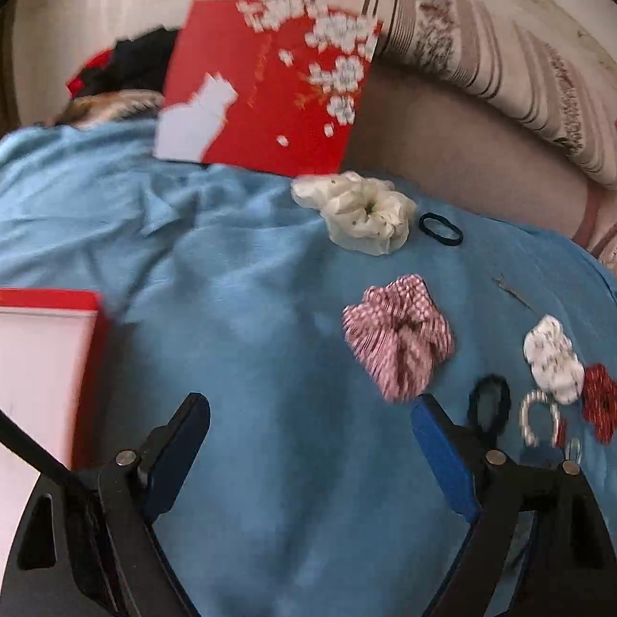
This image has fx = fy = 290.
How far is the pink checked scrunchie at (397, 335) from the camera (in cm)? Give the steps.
Real size ~ 7.6 cm
Edge pixels: (370, 286), (428, 385)
Size in the image = sqrt((428 - 370)**2 + (385 - 286)**2) = 115 px
Distance = focal length * real size / size in the image = 290 * 7.6 / 115 = 19.2 cm
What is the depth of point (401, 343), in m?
0.17
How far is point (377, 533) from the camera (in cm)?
13.4
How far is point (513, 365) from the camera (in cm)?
22.2
